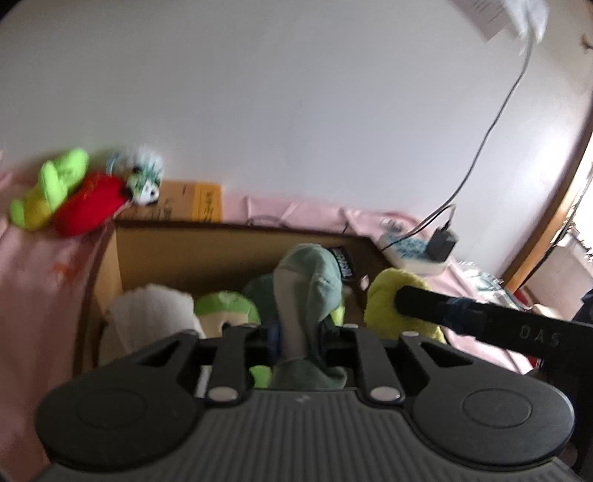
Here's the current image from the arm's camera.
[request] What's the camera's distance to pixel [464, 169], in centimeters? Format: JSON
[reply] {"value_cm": 71.4}
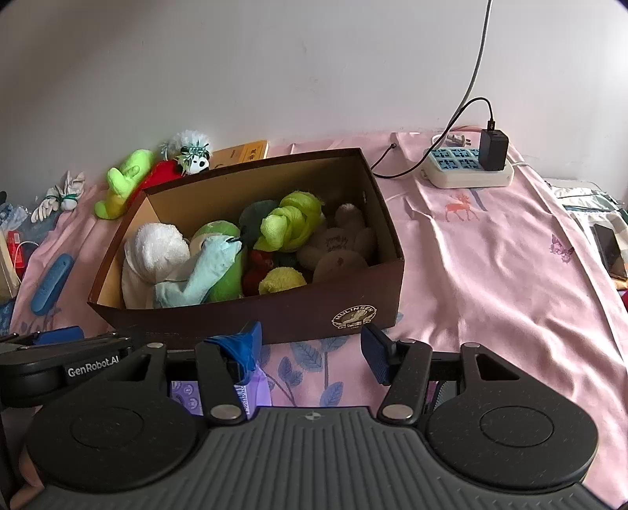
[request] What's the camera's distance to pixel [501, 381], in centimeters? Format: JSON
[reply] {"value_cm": 6.0}
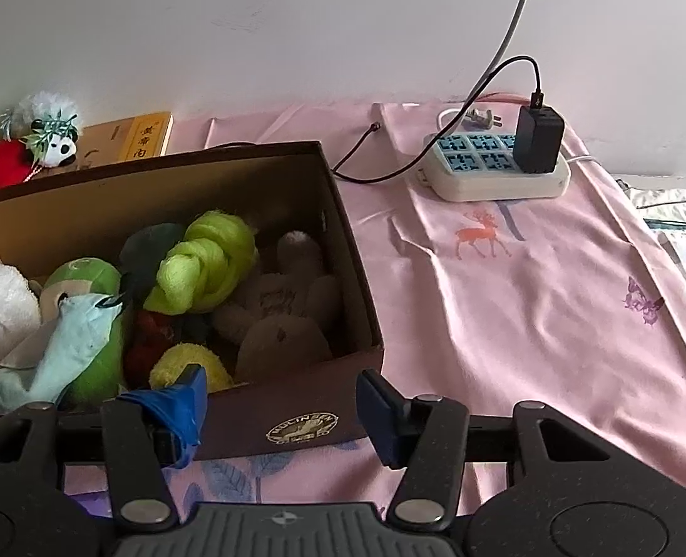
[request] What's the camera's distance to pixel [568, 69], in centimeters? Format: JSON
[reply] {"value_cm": 62.2}
